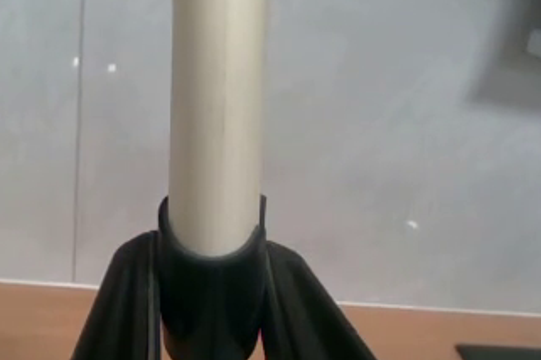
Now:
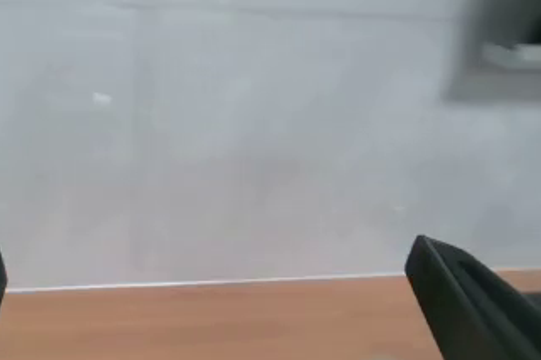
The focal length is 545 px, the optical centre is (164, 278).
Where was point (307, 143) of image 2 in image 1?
[288, 137]
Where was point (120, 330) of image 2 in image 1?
[31, 340]
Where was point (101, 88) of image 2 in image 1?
[23, 39]
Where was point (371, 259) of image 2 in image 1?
[362, 287]
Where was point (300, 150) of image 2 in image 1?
[279, 144]
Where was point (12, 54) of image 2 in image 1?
out of view
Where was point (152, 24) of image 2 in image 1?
out of view
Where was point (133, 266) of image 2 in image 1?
[67, 263]
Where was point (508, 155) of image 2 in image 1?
out of view
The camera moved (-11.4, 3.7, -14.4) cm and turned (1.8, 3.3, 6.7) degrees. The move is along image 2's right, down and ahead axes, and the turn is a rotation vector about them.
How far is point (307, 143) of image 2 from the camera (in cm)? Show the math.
In image 1: (288, 137)
Lens distortion: small
Corrected for the turn = (288, 137) rotated by (-1.8, -3.3, -6.7) degrees = (239, 145)
Disparity in x = 239 - 307 = -68 px
Pixels from centre = 239 - 164 = 75 px
Depth = (focal length * move right - pixels from centre * move ahead) / disparity = (545 * (-11.4) - 75 * (-14.4)) / (-68) = (-6213 - (-1080)) / (-68) = -5133 / (-68) = 75.5 cm
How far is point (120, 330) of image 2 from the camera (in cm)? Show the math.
In image 1: (31, 340)
Lens distortion: small
Corrected for the turn = (31, 340) rotated by (-1.8, -3.3, -6.7) degrees = (6, 376)
Disparity in x = 6 - 120 = -114 px
Pixels from centre = 6 - 164 = -158 px
Depth = (focal length * move right - pixels from centre * move ahead) / disparity = (545 * (-11.4) - (-158) * (-14.4)) / (-114) = (-6213 - 2275.2) / (-114) = -8488.2 / (-114) = 74.5 cm
